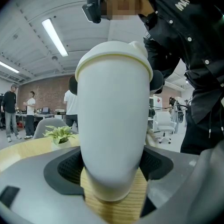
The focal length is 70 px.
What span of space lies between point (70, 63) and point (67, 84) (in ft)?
3.069

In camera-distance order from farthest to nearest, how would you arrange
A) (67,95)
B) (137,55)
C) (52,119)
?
(67,95) > (52,119) > (137,55)

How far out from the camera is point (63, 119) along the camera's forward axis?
202.6cm

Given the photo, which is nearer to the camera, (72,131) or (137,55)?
(137,55)

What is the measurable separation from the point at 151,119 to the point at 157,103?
80.0 centimetres

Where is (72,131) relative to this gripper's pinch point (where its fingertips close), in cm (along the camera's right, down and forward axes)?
(-42.0, 15.5, 51.5)

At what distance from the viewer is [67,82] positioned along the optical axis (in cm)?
249.0

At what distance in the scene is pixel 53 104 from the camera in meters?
2.391

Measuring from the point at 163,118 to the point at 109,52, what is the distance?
8.171 ft

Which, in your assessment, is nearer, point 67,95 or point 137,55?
point 137,55

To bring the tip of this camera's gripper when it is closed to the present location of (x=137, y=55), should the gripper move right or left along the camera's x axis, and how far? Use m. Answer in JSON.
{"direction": "right", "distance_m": 0.030}

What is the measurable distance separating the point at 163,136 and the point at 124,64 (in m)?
2.462

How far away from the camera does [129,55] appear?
0.075 m

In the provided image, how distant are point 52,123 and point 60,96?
2.677 meters

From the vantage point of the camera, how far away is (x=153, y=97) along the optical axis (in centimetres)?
257.3

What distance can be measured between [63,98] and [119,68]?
324.3 centimetres

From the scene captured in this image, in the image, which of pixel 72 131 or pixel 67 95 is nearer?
pixel 72 131

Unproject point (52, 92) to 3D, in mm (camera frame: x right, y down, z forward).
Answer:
(-2727, -912, 2370)

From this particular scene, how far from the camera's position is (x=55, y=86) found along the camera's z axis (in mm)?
2392

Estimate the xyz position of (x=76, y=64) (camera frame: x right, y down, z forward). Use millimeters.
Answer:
(-1561, -2100, 2334)

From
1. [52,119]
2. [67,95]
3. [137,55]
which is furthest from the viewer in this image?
[67,95]

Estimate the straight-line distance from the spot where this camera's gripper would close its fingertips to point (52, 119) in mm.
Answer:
725

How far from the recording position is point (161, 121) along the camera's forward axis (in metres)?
1.866

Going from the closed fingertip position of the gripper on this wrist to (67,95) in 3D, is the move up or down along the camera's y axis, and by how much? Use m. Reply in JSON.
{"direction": "up", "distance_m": 0.434}

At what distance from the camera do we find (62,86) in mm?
2449

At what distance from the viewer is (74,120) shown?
5.020 ft

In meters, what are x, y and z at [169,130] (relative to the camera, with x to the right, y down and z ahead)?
(1.555, 0.496, 1.446)
